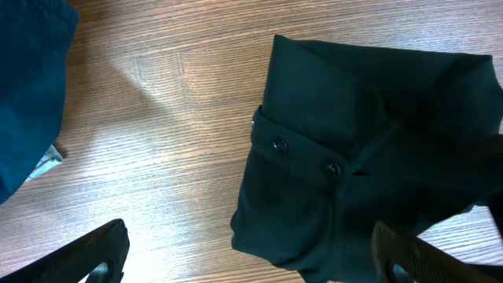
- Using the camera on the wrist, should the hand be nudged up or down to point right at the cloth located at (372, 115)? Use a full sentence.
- In this camera frame, the fingers aim at the cloth located at (372, 115) once they move up.
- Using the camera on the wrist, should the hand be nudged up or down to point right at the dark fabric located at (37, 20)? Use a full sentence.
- In this camera frame, the fingers aim at the dark fabric located at (37, 20) once they move up.
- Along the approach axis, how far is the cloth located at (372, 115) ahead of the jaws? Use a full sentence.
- In the pointing direction, the distance still to close between the jaws and the cloth located at (372, 115) is 96 millimetres.
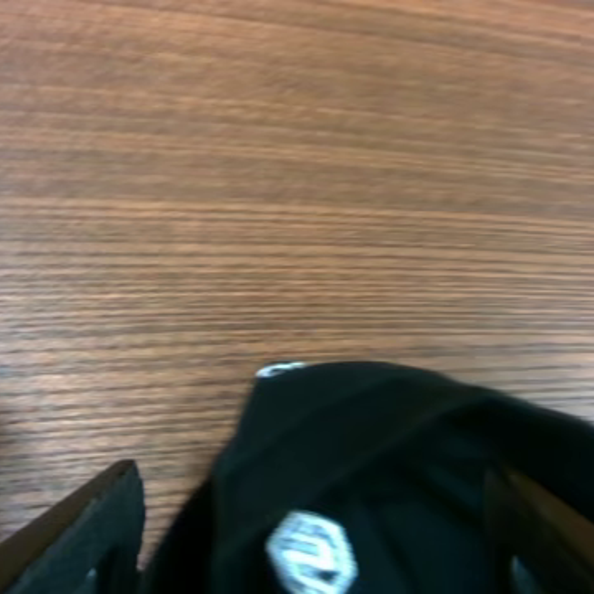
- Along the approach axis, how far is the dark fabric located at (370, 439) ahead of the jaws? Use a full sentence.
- In the pointing direction, the distance still to close between the jaws and the dark fabric located at (370, 439) is 31 millimetres.
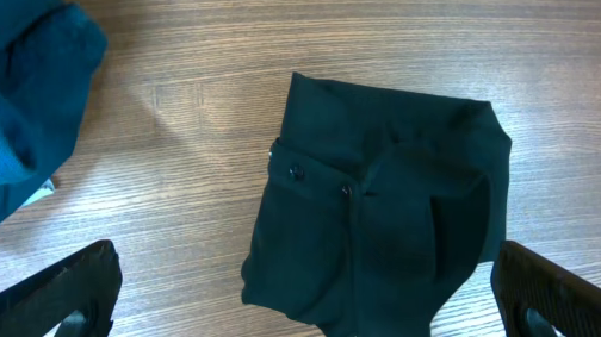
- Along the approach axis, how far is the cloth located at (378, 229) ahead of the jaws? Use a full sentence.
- In the pointing direction, the distance still to close between the jaws and the cloth located at (378, 229) is 151 millimetres.
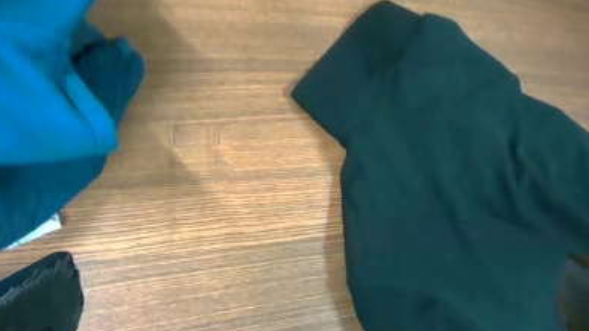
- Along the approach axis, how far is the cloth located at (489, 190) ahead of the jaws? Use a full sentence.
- In the pointing direction, the distance still to close between the jaws and the cloth located at (489, 190) is 324 millimetres.
